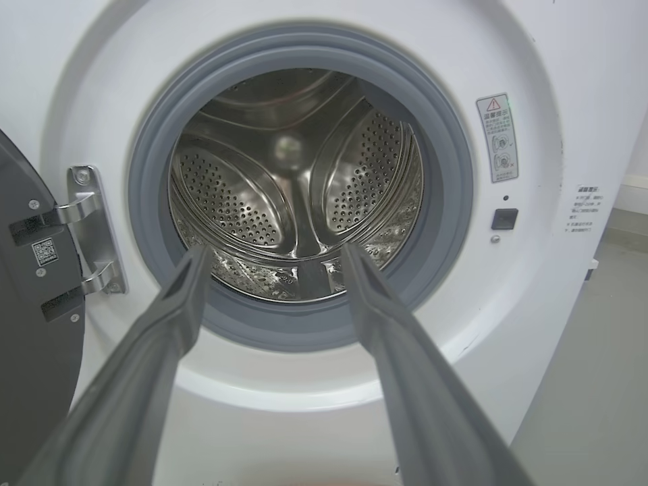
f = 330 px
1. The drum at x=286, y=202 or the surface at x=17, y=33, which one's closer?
the surface at x=17, y=33
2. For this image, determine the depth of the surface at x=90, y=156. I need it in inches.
11.0 in
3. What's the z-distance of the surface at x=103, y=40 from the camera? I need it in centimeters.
23.7 cm
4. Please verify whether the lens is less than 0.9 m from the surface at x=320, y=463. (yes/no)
yes
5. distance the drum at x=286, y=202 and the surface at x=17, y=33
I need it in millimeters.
531 mm
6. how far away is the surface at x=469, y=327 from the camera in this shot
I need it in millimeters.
404 mm
